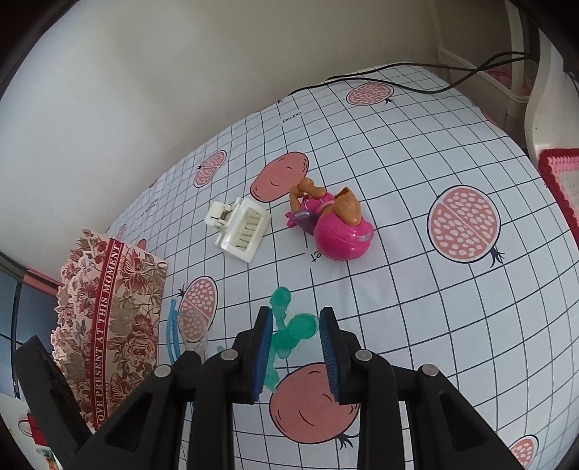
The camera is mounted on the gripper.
i need the depth for the spot at pixel <465, 333>
a. 10cm
b. 7cm

a.

Would the spot at pixel <382, 104> be farther from the viewpoint than the spot at pixel <302, 363>?
a. No
b. Yes

b.

How far off is the spot at pixel <330, 189> from whoever took this picture?
a. 11cm
b. 20cm

b.

Could you estimate how far the spot at pixel <256, 78> is from the camera?
a. 50cm
b. 31cm
c. 19cm

b.

